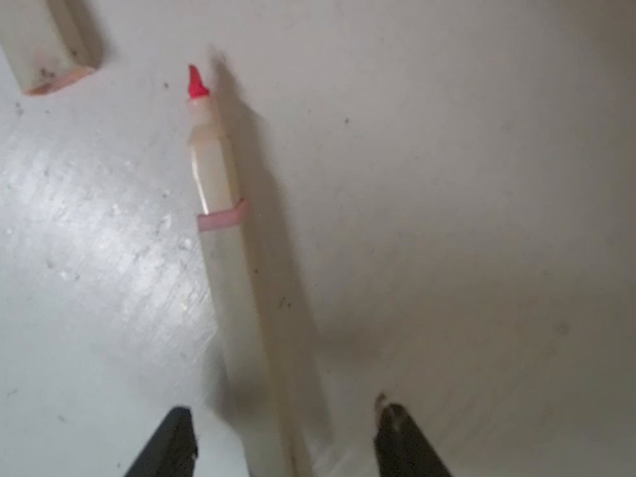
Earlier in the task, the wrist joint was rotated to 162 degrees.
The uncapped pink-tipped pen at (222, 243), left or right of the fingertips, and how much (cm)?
1 centimetre to the left
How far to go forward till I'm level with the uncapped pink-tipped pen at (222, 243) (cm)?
approximately 1 centimetre
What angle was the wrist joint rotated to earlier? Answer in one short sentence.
The wrist joint was rotated to 162 degrees.
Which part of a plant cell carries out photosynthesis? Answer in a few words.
The chloroplast
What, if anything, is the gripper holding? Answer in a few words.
Nothing
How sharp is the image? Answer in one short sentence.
The image is soft and slightly blurry.
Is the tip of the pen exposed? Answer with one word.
Yes
